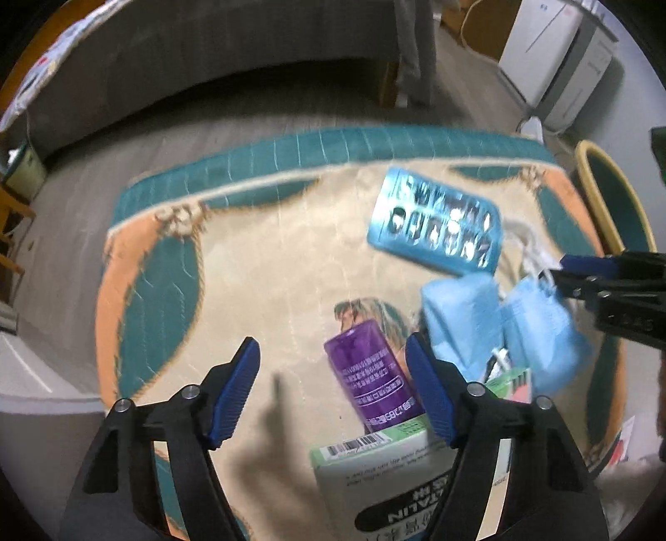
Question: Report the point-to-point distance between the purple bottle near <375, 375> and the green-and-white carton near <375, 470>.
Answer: Close to 0.050 m.

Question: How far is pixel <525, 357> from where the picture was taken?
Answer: Roughly 0.121 m.

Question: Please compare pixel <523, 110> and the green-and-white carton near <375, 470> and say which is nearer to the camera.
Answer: Should be the green-and-white carton near <375, 470>.

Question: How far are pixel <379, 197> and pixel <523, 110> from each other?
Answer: It comes to 1.009 m.

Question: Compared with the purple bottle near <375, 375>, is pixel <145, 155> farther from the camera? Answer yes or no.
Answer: Yes

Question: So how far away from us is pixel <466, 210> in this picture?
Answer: Roughly 0.168 m.

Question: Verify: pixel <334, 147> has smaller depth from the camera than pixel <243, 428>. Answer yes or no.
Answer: No

